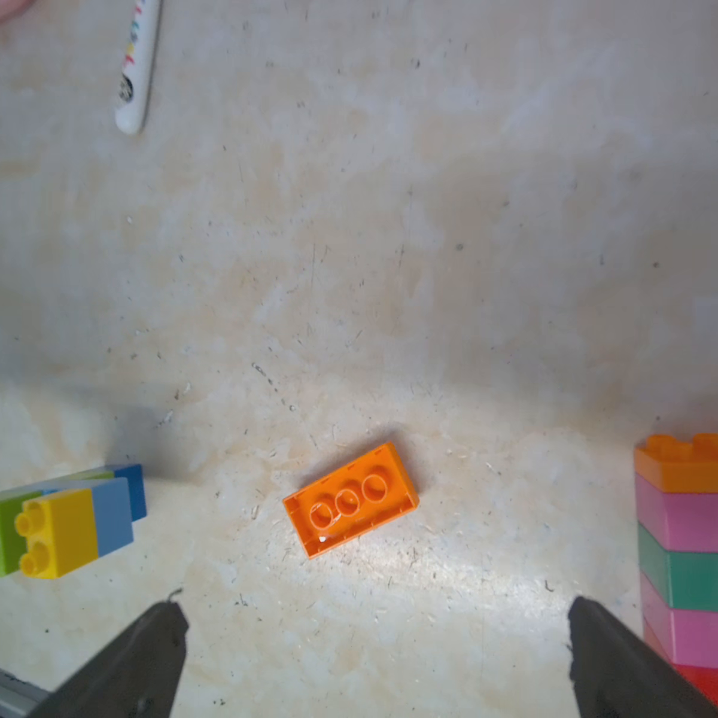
The distance between the camera and the orange oblong plastic brick at (367, 492) comes out to 19 cm.
Looking down the gripper's axis, the fingertips are behind the small yellow plastic brick at (56, 519) by 7 cm.
Relative to the gripper, the small yellow plastic brick at (56, 519) is on the left.
